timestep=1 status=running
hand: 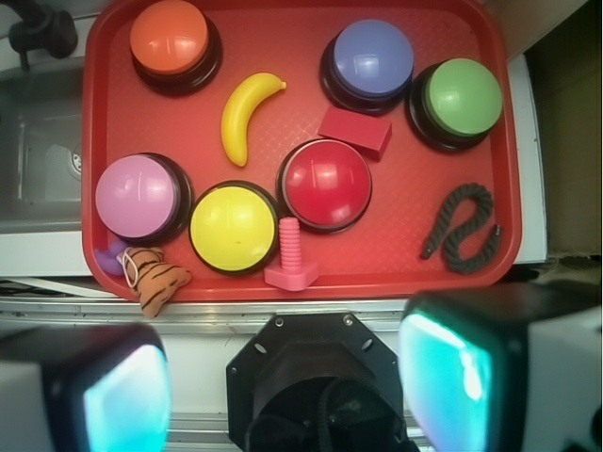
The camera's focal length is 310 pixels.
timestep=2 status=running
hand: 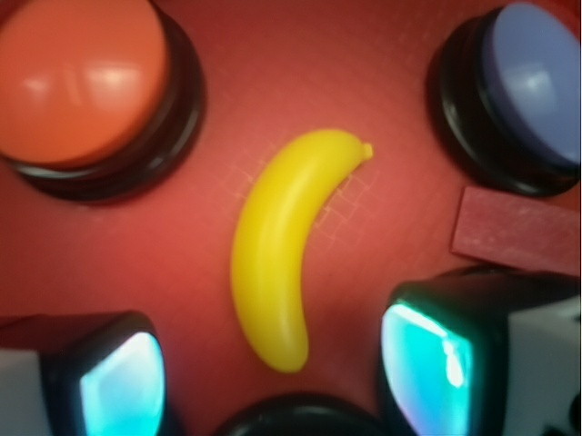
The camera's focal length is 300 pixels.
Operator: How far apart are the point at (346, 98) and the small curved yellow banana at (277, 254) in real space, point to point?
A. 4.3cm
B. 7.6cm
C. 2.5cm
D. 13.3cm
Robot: B
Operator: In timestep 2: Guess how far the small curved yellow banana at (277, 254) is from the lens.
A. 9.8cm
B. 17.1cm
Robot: A
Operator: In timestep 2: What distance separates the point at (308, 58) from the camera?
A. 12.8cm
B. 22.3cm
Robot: A
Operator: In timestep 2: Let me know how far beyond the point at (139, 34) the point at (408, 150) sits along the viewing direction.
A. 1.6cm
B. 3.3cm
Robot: B
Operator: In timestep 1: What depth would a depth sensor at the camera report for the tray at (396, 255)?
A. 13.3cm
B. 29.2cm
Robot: B
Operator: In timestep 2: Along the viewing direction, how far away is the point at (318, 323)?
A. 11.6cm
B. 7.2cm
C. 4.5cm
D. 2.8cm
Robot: A
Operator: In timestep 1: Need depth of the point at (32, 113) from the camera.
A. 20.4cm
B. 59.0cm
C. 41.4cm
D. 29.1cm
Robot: D
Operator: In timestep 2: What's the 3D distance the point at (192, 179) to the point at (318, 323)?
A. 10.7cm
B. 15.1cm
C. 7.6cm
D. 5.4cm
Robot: C
